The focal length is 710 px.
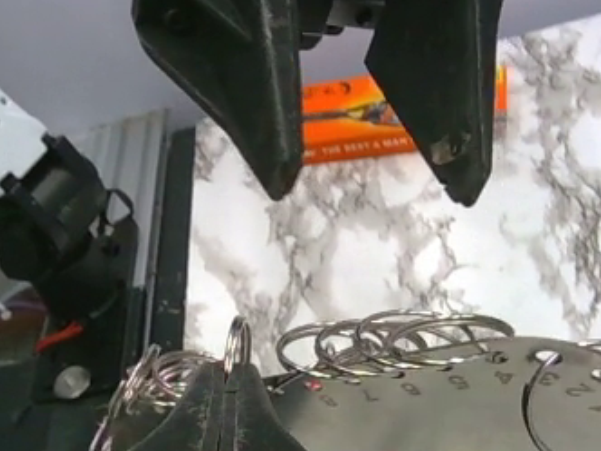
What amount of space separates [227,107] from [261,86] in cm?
2.2

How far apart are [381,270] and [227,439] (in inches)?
17.88

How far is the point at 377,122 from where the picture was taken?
2.147 feet

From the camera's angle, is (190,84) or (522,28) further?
(522,28)

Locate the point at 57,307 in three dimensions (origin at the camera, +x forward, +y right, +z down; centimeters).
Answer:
(55.6, -19.5, 6.5)

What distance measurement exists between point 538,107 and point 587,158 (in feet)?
0.275

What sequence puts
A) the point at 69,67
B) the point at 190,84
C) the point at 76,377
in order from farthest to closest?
the point at 69,67 > the point at 76,377 > the point at 190,84

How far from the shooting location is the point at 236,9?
0.590 ft

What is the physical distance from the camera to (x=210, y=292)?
574 mm

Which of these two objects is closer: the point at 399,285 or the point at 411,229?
the point at 399,285

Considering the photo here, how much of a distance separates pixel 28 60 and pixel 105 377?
0.409m

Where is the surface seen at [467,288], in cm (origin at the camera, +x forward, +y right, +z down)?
(51.2, 11.9, 4.6)

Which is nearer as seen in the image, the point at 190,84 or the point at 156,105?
the point at 190,84

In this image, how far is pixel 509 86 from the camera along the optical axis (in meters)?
0.687

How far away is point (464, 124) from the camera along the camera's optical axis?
183mm

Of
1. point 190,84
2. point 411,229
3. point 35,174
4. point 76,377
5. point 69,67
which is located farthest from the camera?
point 69,67

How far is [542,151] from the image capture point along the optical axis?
60.6 centimetres

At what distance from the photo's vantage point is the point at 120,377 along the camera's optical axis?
1.696 feet

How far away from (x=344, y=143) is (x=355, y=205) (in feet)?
0.229

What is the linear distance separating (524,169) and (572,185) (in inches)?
1.70

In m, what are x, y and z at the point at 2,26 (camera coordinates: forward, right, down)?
(0.738, -0.310, -0.207)

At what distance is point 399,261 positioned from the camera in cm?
54.9

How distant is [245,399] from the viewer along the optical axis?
11.6 cm
